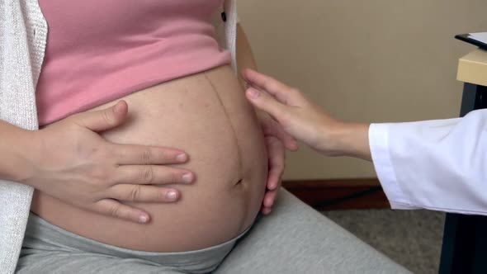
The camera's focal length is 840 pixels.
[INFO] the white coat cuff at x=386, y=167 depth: 98.2 cm
